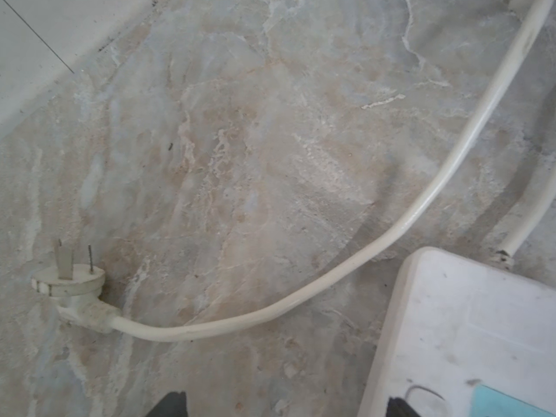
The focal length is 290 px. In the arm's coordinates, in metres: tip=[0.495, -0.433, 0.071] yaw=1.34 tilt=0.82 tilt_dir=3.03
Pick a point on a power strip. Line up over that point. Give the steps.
Power strip: pixel (493, 336)
Spot straight below the gripper: (302, 381)
Error right in the image ≈ 0.079 m
Error up in the image ≈ 0.018 m
Image right, in the arm's axes = (cos(yaw), sin(yaw)) = (cos(1.34), sin(1.34)) = (0.229, 0.973)
Image up, in the arm's axes = (-sin(yaw), cos(yaw)) = (-0.973, 0.229)
Move = error right * image right + error up * image up = 0.079 * (0.229, 0.973) + 0.018 * (-0.973, 0.229) = (0.001, 0.081) m
Target = tip + move = (0.495, -0.433) + (0.001, 0.081) = (0.496, -0.352) m
Distance to move = sqrt(0.001^2 + 0.081^2) = 0.081 m
Lined up to begin with (within 0.02 m)? 0.081 >= 0.02, so no
